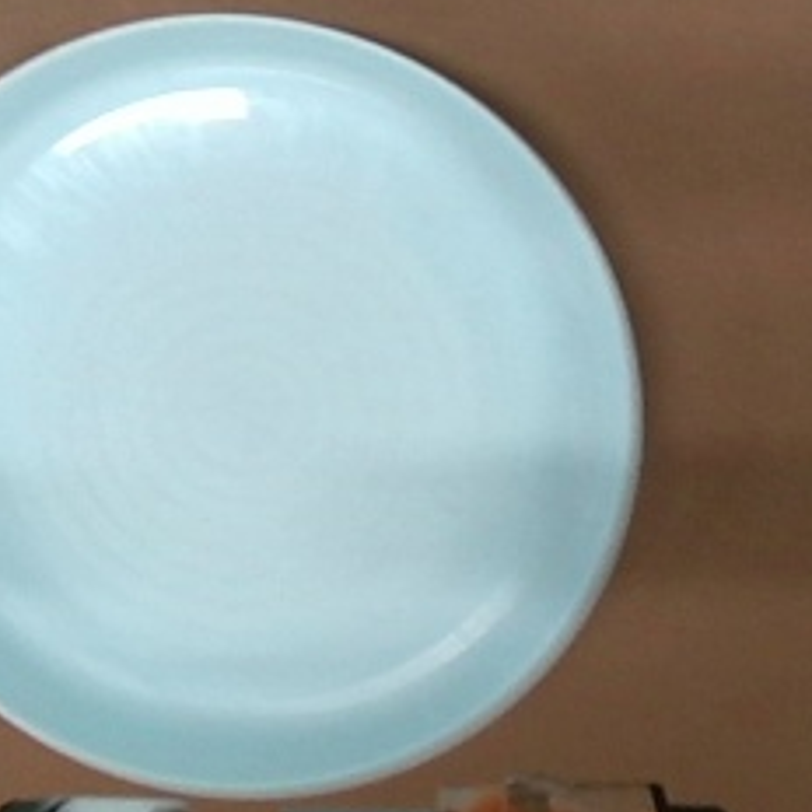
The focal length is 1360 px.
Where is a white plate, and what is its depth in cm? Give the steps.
Pixel: (236, 358)
Edges: (236, 19), (236, 792)
Size in the image = 792 - 19 = 773 px
Physical size ≈ 18.5 cm
Distance from the camera = focal length × physical size / size in the image = 1360 × 18.5 / 773 = 32.5 cm
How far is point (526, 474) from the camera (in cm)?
32.7
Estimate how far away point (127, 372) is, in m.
0.32
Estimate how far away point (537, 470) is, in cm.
32.6
